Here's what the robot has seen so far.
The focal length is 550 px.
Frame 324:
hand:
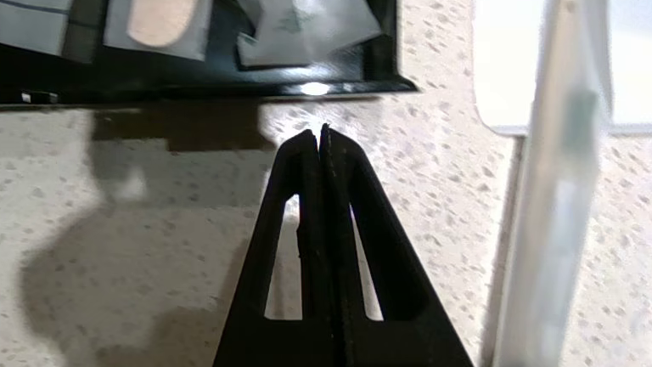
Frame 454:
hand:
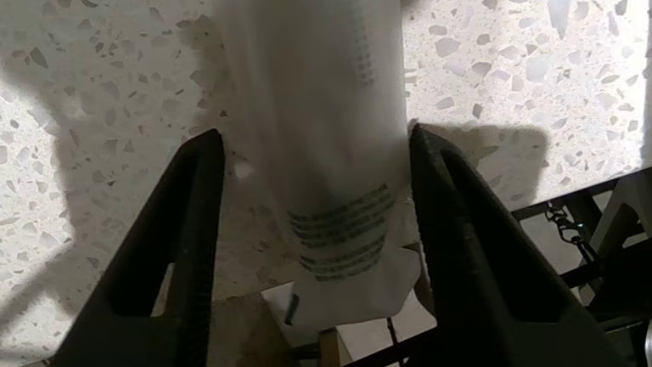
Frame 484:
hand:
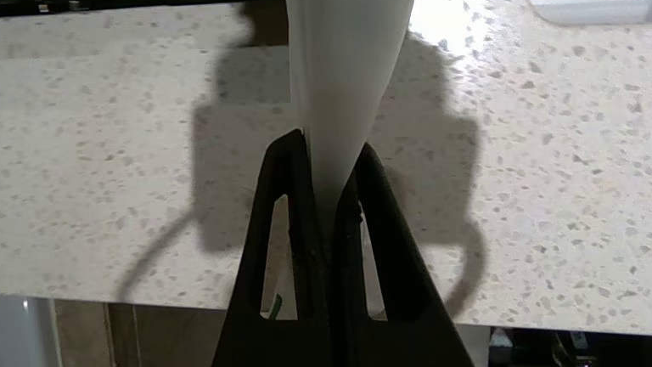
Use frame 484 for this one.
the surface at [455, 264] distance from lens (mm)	246
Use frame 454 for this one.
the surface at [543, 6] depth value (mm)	116
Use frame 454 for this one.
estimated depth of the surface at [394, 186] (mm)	124
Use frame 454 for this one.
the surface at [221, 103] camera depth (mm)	120
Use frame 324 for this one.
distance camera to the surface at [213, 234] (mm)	228
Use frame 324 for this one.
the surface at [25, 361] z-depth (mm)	220
